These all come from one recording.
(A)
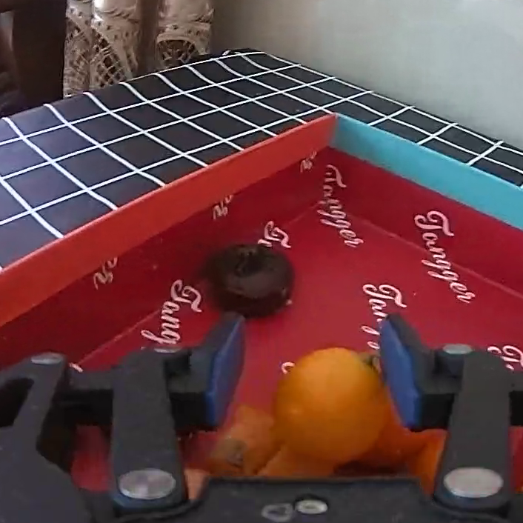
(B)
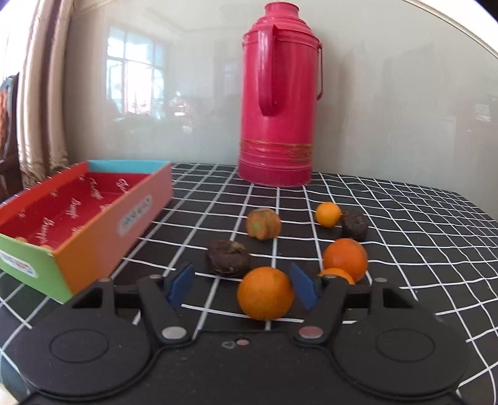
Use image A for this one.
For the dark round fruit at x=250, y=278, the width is 3.9 centimeters.
